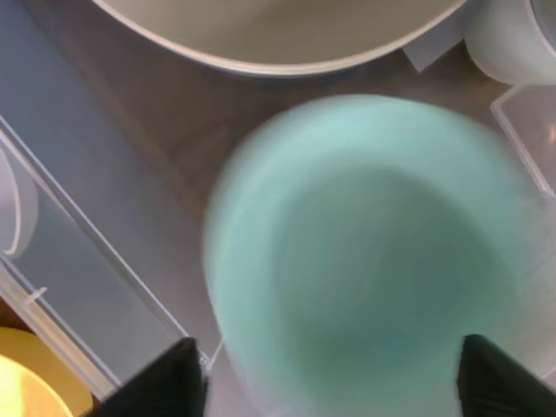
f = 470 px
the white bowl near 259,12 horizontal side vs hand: Left.
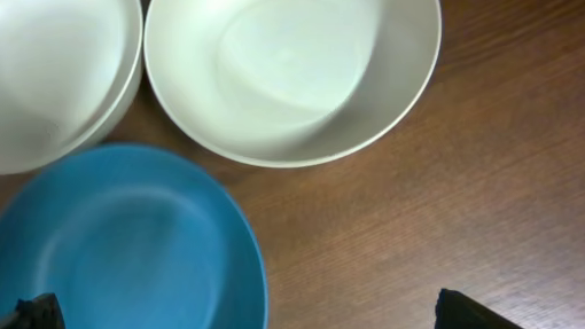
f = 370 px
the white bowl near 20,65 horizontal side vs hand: Left.
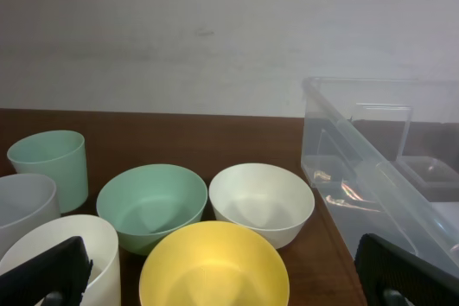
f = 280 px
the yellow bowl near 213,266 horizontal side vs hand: Left.
